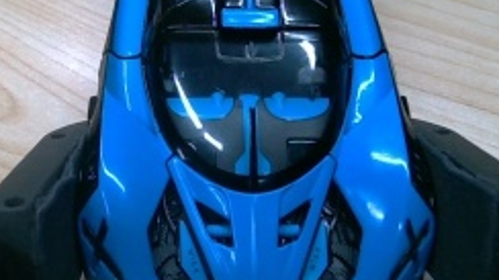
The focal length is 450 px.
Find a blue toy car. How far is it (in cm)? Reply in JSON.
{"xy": [254, 219], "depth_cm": 7.0}
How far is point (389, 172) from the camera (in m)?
0.074
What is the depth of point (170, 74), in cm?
8.1
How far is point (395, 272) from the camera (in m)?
0.069
